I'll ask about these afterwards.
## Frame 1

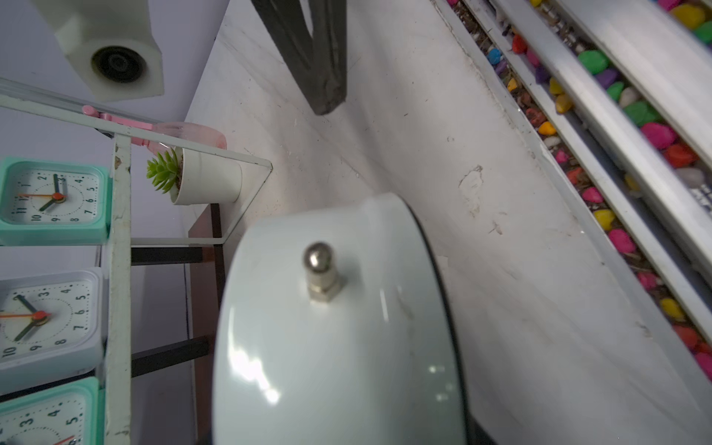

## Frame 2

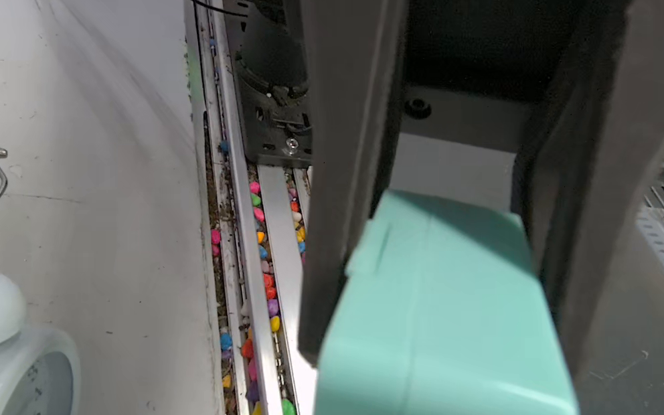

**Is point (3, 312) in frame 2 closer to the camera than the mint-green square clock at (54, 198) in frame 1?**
Yes.

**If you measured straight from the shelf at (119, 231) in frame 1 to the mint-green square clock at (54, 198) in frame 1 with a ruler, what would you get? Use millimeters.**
63

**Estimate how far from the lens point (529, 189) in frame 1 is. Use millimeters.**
144

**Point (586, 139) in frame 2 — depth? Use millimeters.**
73

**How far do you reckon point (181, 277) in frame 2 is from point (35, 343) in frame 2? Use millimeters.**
126

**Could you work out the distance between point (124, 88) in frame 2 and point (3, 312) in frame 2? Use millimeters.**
253

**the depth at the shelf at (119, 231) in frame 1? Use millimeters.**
198

